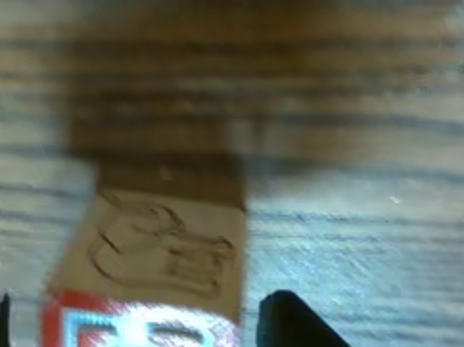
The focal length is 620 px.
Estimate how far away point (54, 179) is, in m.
0.120
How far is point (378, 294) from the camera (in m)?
0.117
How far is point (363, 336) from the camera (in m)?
0.120
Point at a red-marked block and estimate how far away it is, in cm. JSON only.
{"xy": [140, 324], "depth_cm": 8.9}
